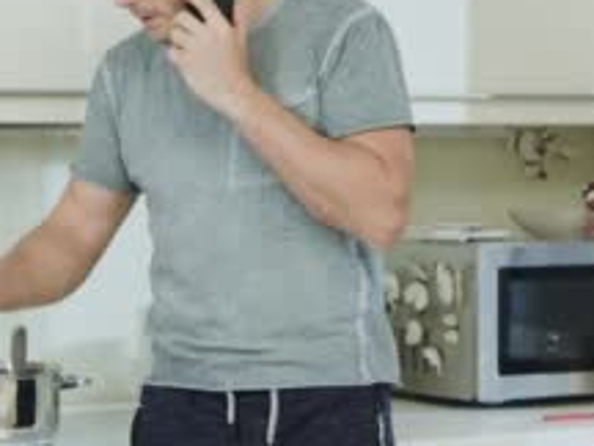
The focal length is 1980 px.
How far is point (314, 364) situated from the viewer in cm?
240

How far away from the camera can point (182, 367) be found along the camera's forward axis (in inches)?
96.9

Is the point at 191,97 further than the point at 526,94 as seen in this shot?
No

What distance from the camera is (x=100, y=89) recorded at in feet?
8.52

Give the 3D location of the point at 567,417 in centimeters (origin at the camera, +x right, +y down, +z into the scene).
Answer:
(43, 31, 310)

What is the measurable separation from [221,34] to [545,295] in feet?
3.63

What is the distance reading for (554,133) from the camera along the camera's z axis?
3.64 m

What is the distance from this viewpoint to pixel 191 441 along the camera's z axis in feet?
7.95

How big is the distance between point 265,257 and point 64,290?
42cm

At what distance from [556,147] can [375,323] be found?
1.28 meters

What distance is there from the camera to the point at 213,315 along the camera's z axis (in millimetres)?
2434

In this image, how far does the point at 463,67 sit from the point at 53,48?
689 mm

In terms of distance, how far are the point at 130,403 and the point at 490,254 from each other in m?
0.65

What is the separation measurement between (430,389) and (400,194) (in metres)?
0.95

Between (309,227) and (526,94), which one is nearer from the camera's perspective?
(309,227)

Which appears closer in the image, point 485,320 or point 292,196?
point 292,196

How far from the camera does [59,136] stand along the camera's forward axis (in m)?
3.27

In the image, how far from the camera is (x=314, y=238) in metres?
2.43

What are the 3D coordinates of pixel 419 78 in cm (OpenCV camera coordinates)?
(20, -23, 317)

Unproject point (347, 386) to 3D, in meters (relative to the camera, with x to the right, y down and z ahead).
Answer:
(0.06, 0.20, 2.41)

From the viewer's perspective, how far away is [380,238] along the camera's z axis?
7.66 ft
